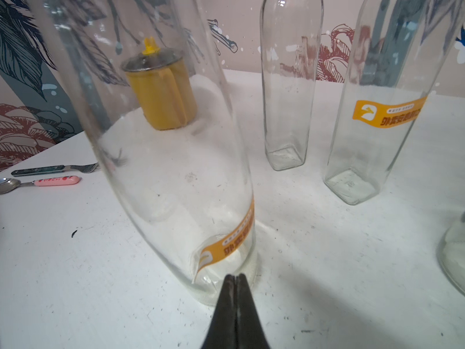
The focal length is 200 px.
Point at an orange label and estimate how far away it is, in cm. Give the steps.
Position in the image: (380, 115)
Opposite edges: (353, 115), (419, 112)
Size in the image = sqrt((419 - 353)^2 + (115 - 112)^2) = 66 px
Physical size ≈ 5.6 cm
Depth = focal length * physical size / size in the image = 200 * 5.6 / 66 = 17.0 cm
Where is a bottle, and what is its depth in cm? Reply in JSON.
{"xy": [289, 18], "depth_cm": 18.9}
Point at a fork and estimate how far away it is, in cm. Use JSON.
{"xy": [88, 169], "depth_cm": 37.2}
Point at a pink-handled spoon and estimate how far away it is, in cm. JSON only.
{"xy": [3, 185], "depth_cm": 35.9}
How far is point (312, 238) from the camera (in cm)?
22.0
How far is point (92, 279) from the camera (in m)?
0.22
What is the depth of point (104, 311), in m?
0.20
